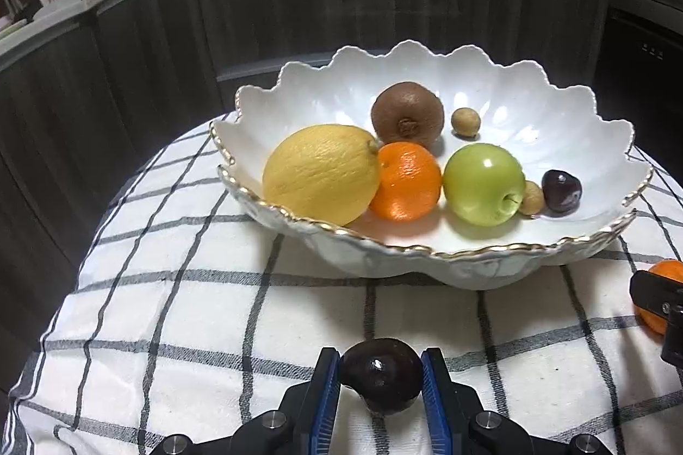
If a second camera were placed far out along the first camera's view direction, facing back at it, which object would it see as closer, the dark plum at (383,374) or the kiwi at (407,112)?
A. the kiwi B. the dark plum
A
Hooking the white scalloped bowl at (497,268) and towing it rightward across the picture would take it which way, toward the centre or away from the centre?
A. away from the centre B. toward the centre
A
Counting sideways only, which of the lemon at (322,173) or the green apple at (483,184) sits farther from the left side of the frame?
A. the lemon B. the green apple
B
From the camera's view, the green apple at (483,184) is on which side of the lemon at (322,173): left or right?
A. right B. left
A
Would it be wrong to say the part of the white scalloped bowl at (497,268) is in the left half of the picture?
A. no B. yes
B
